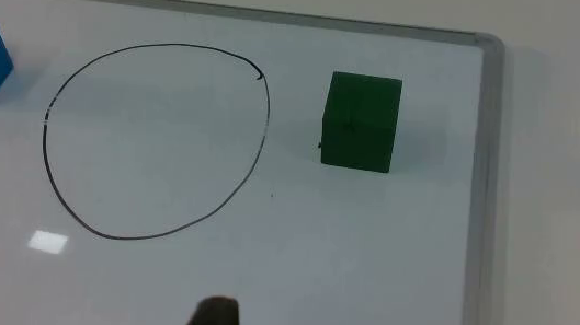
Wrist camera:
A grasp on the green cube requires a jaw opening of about 4.9 cm.
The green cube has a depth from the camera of 44.5 cm.
